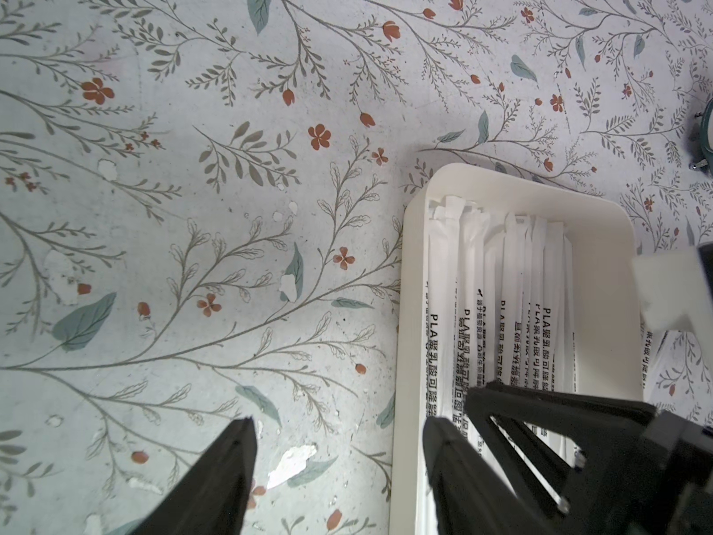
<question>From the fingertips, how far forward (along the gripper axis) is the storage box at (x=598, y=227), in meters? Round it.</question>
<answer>Approx. 0.17 m.</answer>
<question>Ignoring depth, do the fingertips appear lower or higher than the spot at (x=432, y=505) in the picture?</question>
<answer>Higher.</answer>
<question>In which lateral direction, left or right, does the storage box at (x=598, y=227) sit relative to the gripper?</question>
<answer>Right.</answer>
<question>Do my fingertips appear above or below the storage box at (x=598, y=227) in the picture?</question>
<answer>Below.</answer>
